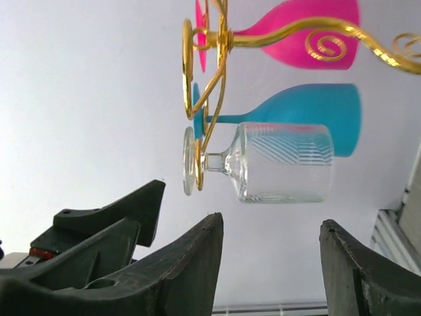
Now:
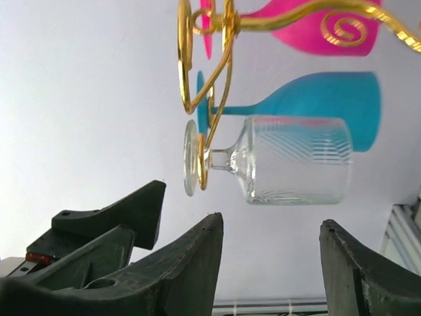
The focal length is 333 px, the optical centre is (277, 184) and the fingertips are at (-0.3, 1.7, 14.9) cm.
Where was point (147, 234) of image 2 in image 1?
[146, 232]
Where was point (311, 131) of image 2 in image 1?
[297, 135]
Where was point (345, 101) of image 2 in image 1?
[328, 110]
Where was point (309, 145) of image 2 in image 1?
[296, 148]
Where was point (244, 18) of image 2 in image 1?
[236, 36]
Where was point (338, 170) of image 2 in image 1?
[322, 170]
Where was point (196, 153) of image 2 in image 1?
[193, 157]
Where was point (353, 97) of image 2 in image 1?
[335, 106]
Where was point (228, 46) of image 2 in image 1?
[222, 60]
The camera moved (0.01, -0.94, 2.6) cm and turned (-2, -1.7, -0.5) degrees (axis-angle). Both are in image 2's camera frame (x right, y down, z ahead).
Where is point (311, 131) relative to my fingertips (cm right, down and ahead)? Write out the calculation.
In image 1: (297, 135)
Lens distortion: small
Corrected for the turn = (297, 135) rotated by (2, 1.7, 0.5) degrees = (308, 123)
Shift in y = 123 - 131 = -8 px, too small to triangulate
Depth by eye ≈ 23.8 cm
Right of the camera = (x - centre x) × depth / focal length = (311 - 277) × 23.8 / 333 = 2.4 cm
Down from the camera = (y - centre y) × depth / focal length = (131 - 184) × 23.8 / 333 = -3.8 cm
Offset = (right, down, depth) - fingertips = (2.4, -3.8, 23.8) - (-0.3, 1.7, 14.9) = (2.7, -5.5, 8.9) cm
Between the fingers? no
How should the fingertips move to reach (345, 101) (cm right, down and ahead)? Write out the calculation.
In image 1: (328, 110)
Lens distortion: small
Corrected for the turn = (328, 110) rotated by (2, 1.7, 0.5) degrees = (339, 98)
Shift in x = 339 - 345 = -6 px, too small to triangulate
Depth by eye ≈ 30.1 cm
Right of the camera = (x - centre x) × depth / focal length = (345 - 277) × 30.1 / 333 = 6.1 cm
Down from the camera = (y - centre y) × depth / focal length = (101 - 184) × 30.1 / 333 = -7.5 cm
Offset = (right, down, depth) - fingertips = (6.1, -7.5, 30.1) - (-0.3, 1.7, 14.9) = (6.4, -9.2, 15.2) cm
Between the fingers? no
